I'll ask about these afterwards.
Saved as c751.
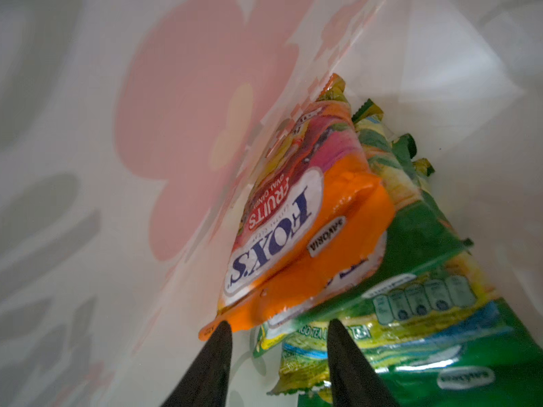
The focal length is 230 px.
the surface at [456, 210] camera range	0.17 metres
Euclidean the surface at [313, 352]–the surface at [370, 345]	0.05 metres
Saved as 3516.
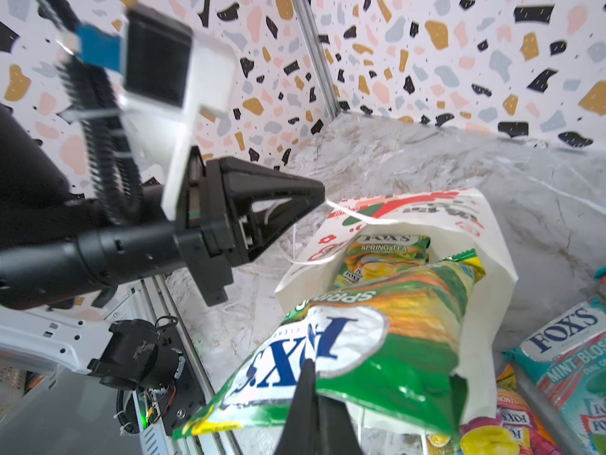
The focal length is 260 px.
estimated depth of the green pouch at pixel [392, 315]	0.09 metres
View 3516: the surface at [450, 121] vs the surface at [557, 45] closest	the surface at [557, 45]
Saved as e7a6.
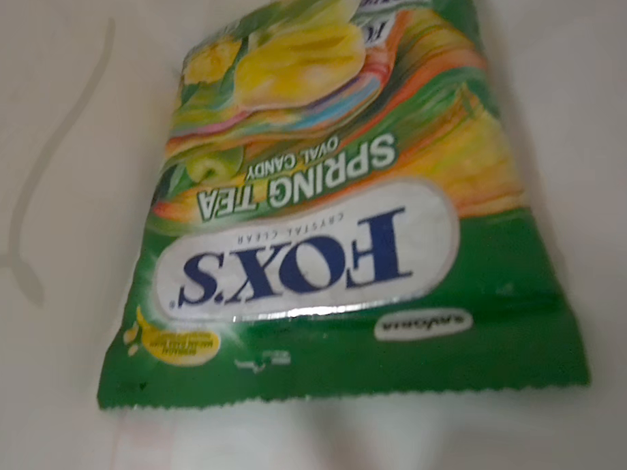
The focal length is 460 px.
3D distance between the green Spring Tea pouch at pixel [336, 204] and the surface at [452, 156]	0.03 metres
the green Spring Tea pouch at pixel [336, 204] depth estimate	0.14 metres
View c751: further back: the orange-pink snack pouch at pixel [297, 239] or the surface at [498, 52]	the surface at [498, 52]
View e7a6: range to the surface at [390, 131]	0.15 metres
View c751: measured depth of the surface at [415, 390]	0.11 metres
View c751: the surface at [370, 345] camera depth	0.11 metres
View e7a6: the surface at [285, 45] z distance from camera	0.18 metres
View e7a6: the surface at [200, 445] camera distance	0.14 metres
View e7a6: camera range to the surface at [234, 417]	0.14 metres
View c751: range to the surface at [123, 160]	0.06 metres
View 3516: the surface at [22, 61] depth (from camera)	0.47 metres
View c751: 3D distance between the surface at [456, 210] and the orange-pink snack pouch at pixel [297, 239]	0.14 metres
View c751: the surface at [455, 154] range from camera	0.17 metres
